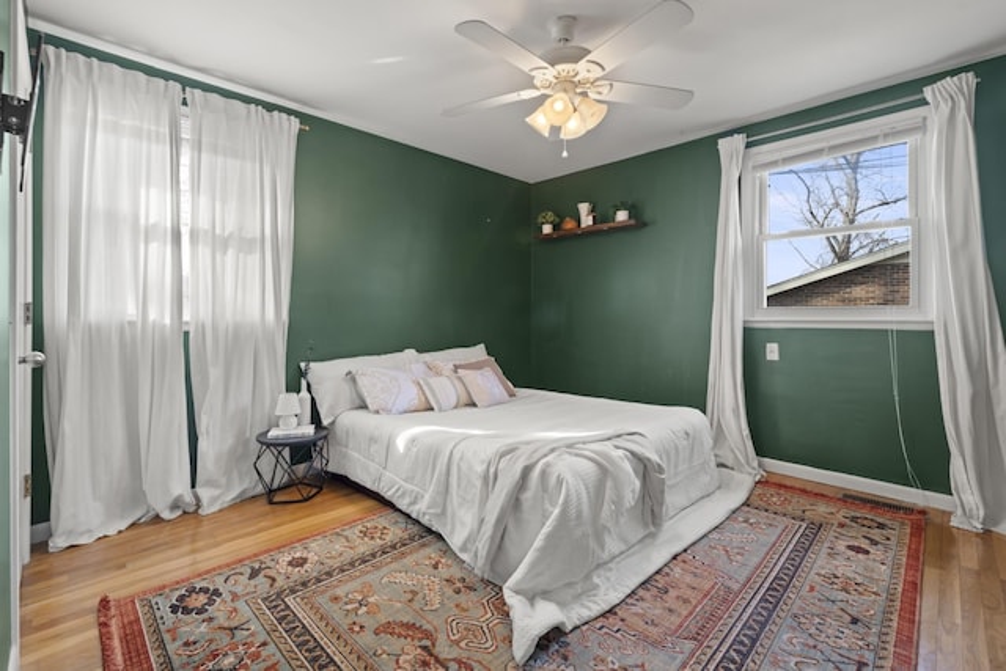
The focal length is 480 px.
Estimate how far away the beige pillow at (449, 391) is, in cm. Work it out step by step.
Endpoints: (419, 379), (472, 404)
True size ≈ 40.0 cm
Size in pixels = √((472 − 419)² + (404 − 379)²) = 59 px
Distance from the camera = focal length × true size ÷ size in pixels = 480 × 40.0 ÷ 59 = 325.4 cm
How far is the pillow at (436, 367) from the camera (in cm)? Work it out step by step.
Endpoints: (425, 368), (455, 367)
True size ≈ 22.4 cm
Size in pixels = √((455 − 425)² + (368 − 367)²) = 30 px
Distance from the camera = focal length × true size ÷ size in pixels = 480 × 22.4 ÷ 30 = 358.4 cm
